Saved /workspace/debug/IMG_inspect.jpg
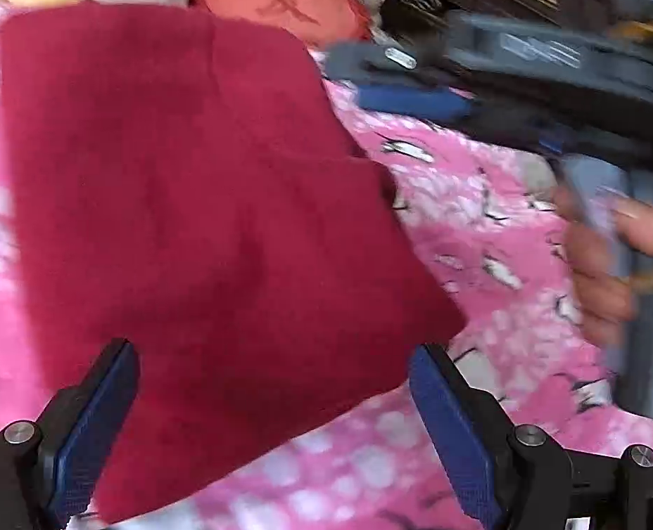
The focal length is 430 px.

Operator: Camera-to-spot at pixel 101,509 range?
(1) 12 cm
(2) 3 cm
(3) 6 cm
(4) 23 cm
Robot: 1
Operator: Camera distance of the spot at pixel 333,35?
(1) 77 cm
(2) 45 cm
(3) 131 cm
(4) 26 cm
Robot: 1
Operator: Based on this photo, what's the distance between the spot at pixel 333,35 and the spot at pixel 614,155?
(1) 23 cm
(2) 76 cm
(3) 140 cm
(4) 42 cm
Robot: 2
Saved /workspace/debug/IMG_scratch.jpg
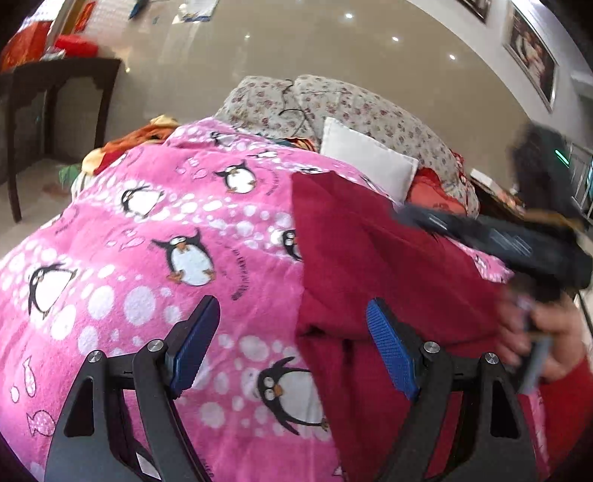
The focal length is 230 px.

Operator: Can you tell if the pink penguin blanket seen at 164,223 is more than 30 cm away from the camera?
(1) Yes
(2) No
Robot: 2
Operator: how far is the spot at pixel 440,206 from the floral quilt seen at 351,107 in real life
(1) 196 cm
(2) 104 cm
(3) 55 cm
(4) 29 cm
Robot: 3
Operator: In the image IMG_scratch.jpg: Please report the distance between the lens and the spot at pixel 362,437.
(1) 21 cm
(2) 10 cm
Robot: 2
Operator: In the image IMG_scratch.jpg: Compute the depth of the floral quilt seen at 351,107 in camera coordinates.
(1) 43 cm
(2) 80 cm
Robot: 2
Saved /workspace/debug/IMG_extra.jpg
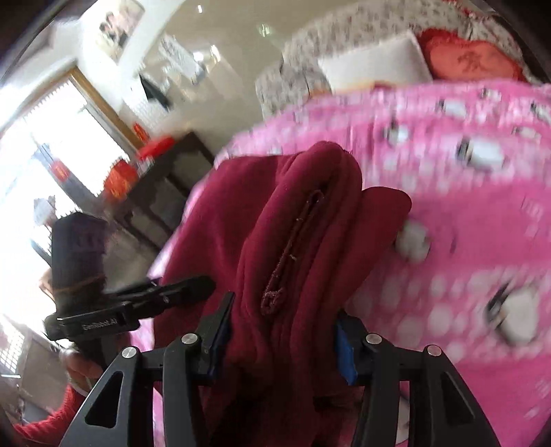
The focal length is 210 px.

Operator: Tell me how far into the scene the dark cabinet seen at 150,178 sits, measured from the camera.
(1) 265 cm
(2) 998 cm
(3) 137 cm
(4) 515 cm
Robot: 3
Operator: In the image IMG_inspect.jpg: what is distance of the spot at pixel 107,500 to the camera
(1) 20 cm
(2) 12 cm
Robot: 2
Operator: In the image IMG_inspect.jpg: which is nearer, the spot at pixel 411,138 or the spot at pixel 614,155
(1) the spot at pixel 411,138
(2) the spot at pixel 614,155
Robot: 2
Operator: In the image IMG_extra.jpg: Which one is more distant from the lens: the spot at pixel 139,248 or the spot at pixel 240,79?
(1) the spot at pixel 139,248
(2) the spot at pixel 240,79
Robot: 1
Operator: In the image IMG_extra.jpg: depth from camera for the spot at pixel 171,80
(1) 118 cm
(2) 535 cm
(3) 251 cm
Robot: 1
